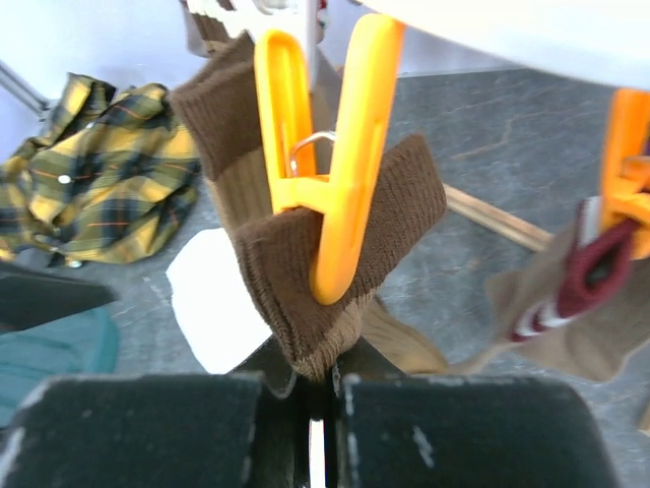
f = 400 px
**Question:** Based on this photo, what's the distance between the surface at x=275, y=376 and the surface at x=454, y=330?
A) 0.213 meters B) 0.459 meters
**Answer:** B

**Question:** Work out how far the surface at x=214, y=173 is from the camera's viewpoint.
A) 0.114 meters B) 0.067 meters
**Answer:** A

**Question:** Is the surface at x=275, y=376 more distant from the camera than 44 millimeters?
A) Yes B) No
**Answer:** A

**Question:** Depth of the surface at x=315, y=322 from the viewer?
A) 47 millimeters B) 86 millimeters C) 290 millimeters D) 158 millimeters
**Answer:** B

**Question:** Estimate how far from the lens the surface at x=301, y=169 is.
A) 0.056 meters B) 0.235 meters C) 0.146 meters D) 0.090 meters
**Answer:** D

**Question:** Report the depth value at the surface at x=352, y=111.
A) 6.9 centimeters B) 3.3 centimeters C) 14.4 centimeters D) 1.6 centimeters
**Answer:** A

